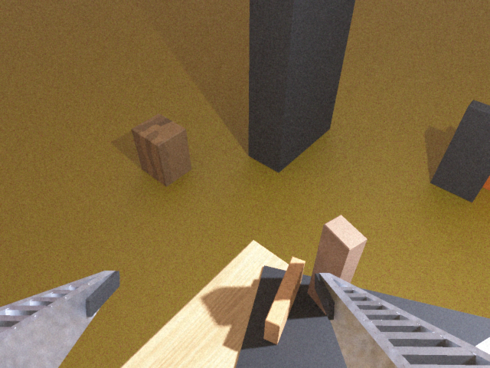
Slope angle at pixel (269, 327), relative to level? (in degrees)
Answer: 90°.
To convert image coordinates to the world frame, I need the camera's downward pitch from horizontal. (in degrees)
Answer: 45°.
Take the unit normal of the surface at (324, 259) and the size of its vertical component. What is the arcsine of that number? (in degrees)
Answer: 0°.
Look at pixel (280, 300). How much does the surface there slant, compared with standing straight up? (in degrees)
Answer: 90°.
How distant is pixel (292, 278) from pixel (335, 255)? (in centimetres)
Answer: 6cm.
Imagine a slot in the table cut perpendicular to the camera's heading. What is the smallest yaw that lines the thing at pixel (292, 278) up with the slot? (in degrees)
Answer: 66°.
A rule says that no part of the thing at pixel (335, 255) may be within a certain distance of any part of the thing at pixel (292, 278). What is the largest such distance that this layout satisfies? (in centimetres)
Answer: 1cm.
